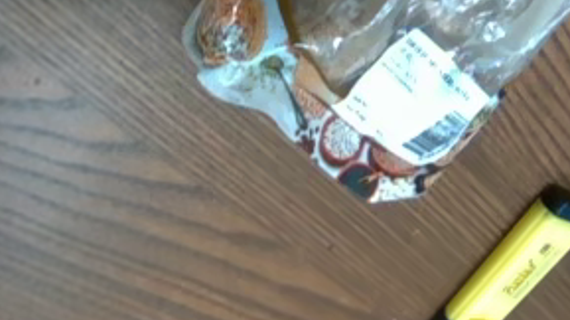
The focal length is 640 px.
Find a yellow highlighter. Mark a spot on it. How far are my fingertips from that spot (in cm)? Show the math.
Where the fingertips would meet: pixel (239, 293), depth ≈ 9.5 cm
Yellow highlighter: pixel (553, 224), depth ≈ 27.6 cm
Forward = object depth - fingertip depth = 27.6 - 9.5 = 18.1 cm
Right of the fingertips ≈ 13.4 cm
Down from the fingertips ≈ 3.4 cm
Distance = sqrt(forward^2 + right^2 + down^2) = sqrt(18.1^2 + 13.4^2 + 3.4^2) = 22.8 cm
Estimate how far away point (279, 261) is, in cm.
28.8
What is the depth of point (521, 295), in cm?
29.7
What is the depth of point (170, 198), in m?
0.263
